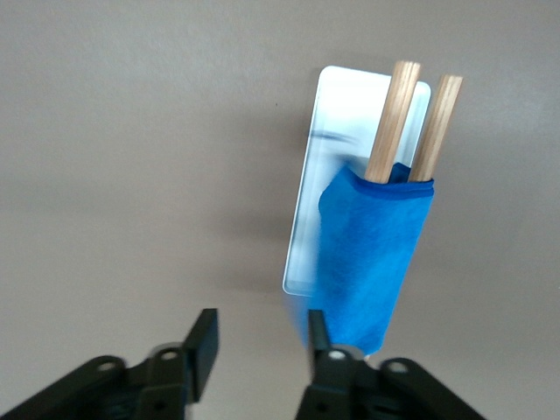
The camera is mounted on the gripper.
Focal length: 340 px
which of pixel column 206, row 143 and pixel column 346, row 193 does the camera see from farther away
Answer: pixel column 206, row 143
